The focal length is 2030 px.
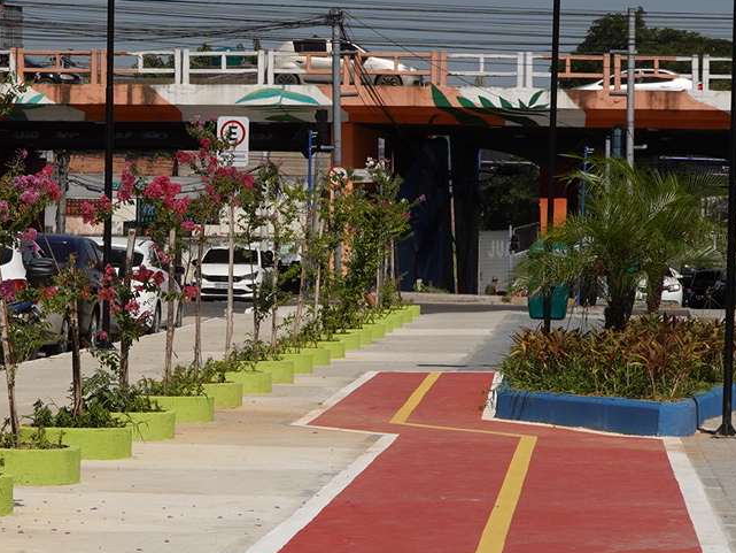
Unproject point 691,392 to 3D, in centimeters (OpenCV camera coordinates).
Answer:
(338, 122, 2162)

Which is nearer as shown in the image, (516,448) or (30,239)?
(516,448)

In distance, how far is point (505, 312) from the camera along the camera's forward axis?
5142 centimetres

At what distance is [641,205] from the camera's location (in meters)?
24.1

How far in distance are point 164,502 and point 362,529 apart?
64.8 inches

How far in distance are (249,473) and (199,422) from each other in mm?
4171

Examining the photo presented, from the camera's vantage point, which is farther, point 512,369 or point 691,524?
point 512,369

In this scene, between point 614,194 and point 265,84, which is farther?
point 265,84

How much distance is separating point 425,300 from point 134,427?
40.6m

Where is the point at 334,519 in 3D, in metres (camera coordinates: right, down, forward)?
(-0.22, 1.57, 13.19)

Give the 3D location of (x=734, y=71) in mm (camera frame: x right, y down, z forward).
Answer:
(3693, -2067, 20928)

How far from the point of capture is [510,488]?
15215 mm

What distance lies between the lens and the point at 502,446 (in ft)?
60.6

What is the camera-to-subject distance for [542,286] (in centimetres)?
2470

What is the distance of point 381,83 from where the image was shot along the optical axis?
57431 mm

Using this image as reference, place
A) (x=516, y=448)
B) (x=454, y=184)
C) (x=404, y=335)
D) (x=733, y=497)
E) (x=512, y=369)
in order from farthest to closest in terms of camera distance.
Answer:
(x=454, y=184) > (x=404, y=335) > (x=512, y=369) > (x=516, y=448) > (x=733, y=497)

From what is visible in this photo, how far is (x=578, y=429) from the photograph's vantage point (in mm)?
20572

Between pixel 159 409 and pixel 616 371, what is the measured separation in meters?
5.95

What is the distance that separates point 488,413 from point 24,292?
869 cm

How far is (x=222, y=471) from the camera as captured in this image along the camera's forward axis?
15763 millimetres

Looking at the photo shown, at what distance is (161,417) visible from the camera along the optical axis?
58.5ft

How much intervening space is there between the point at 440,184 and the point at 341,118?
29.6 ft

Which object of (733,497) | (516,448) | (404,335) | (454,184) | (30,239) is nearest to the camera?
(733,497)
